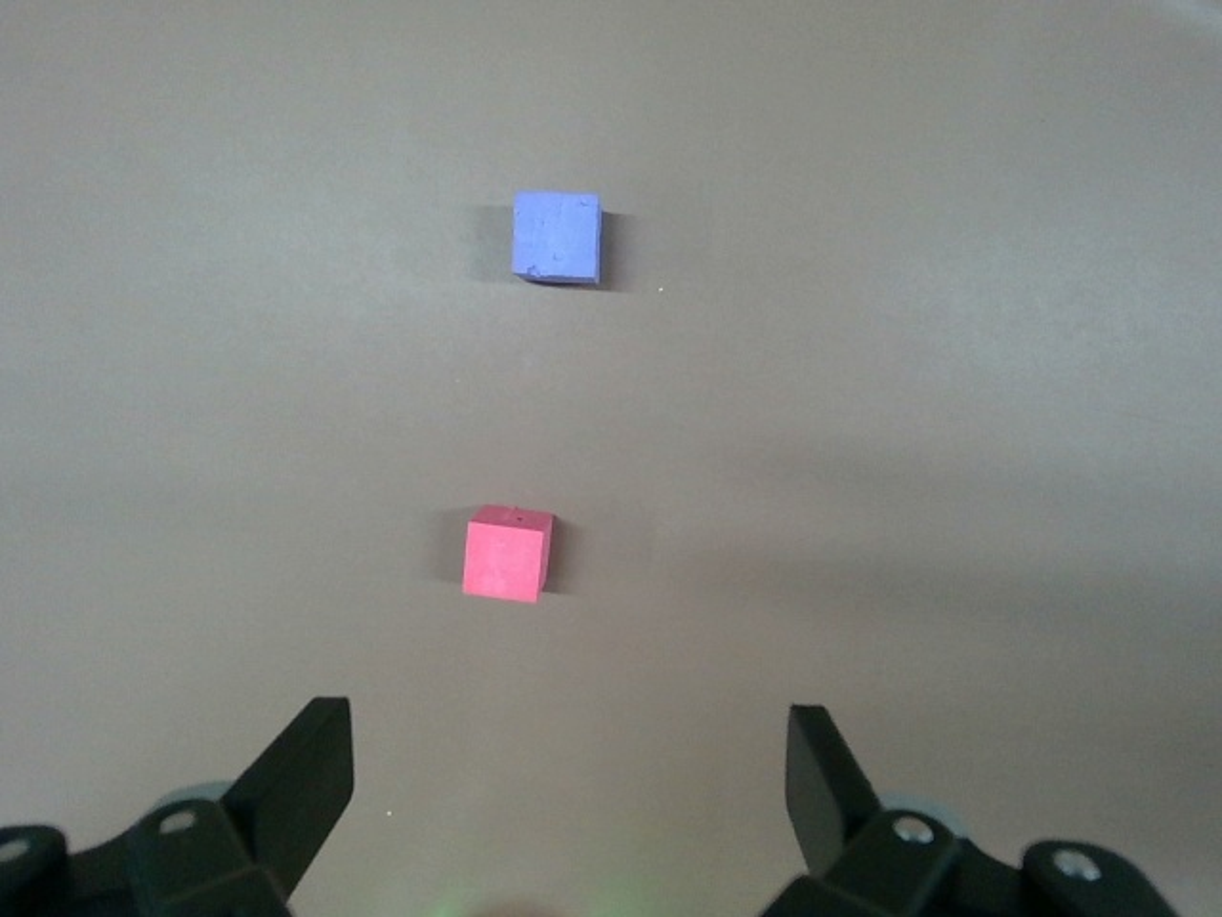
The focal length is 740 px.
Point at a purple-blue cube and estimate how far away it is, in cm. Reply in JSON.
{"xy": [558, 228], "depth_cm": 53.7}
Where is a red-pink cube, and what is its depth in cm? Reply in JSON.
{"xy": [506, 535], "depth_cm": 57.5}
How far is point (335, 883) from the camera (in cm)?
69.4
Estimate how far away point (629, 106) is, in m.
0.58
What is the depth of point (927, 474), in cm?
61.7
